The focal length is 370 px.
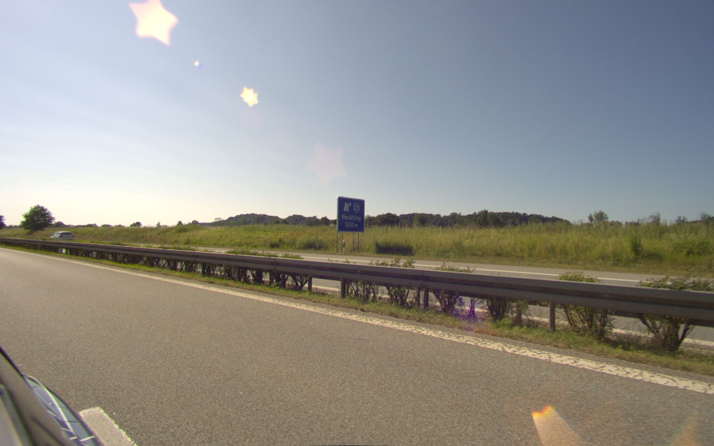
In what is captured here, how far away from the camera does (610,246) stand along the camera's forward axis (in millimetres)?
19547

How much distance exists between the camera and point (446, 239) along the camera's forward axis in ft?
86.7

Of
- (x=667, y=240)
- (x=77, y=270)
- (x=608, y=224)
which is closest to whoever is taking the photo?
(x=77, y=270)

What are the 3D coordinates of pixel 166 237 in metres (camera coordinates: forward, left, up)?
(52.53, 26.20, -2.19)

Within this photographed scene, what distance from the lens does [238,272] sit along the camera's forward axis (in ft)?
36.5

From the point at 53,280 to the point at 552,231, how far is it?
85.2 ft

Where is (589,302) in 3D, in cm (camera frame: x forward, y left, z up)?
(459, -295, -97)

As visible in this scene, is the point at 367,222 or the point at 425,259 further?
the point at 367,222

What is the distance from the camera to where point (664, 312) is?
415cm

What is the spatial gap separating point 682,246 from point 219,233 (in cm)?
4381

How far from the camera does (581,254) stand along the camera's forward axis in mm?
19821

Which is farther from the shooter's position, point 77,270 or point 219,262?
point 77,270

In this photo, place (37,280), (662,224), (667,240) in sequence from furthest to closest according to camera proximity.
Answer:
(662,224) > (667,240) > (37,280)

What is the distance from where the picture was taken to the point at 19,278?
11.7m

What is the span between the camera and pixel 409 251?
85.4 feet

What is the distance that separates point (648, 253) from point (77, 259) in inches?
1125

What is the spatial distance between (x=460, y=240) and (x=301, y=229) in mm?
20106

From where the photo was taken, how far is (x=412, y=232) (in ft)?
105

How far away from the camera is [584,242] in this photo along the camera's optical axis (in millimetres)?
20724

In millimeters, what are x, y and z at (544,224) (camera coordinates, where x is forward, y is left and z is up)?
(26378, -13765, -178)

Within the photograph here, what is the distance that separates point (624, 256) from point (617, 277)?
20.2 feet

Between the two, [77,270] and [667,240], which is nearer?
[77,270]

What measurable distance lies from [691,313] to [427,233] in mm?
27255
